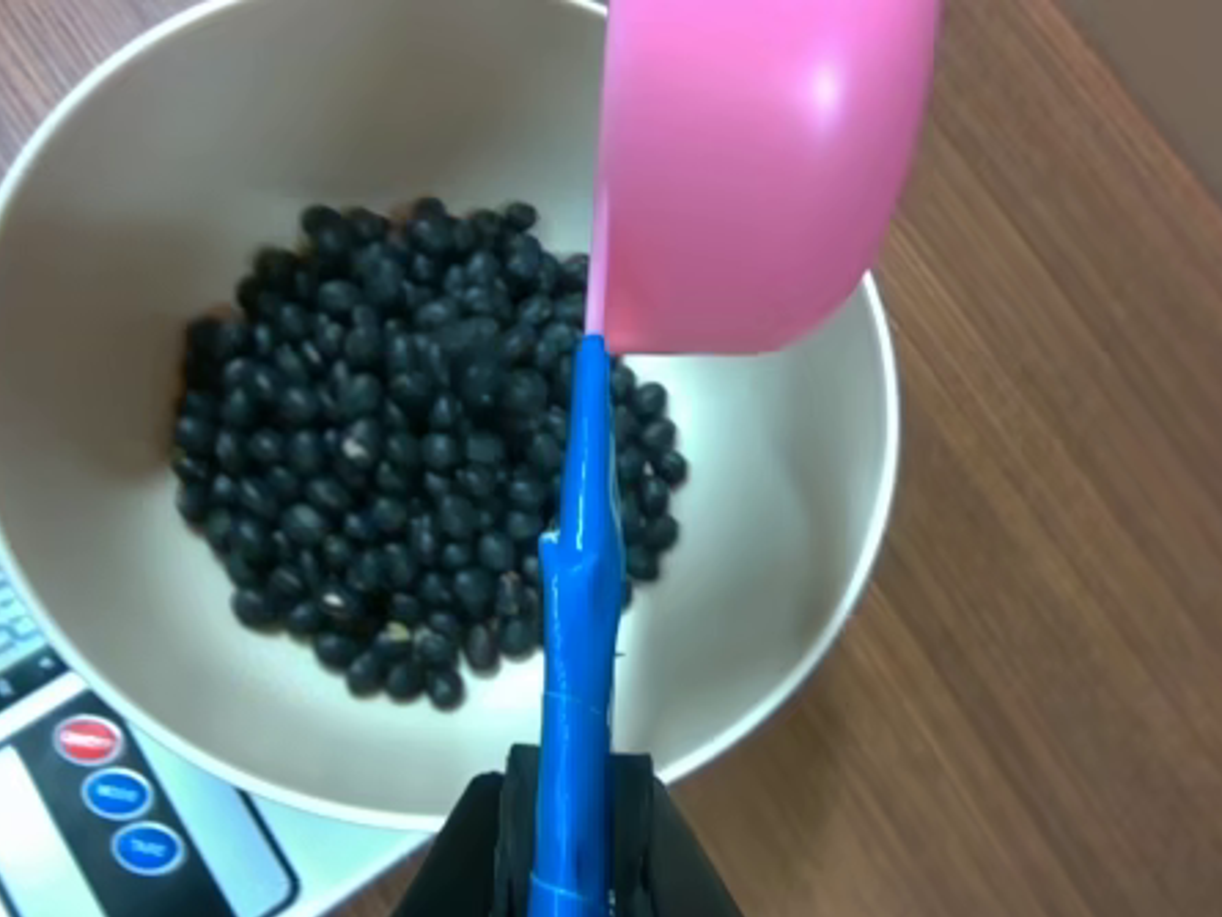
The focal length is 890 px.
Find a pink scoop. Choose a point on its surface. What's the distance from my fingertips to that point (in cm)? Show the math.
Where the fingertips would meet: at (570, 819), depth ≈ 9.5 cm
Pink scoop: at (762, 105), depth ≈ 10.7 cm
Ahead = object depth - fingertip depth = 10.7 - 9.5 = 1.2 cm
Right of the fingertips ≈ 2.3 cm
Down from the fingertips ≈ -8.1 cm
Straight-line distance = √(ahead² + right² + down²) = √(1.2² + 2.3² + (-8.1)²) = 8.5 cm
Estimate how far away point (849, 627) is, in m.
0.270
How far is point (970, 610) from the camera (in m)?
0.280
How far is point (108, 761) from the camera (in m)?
0.205
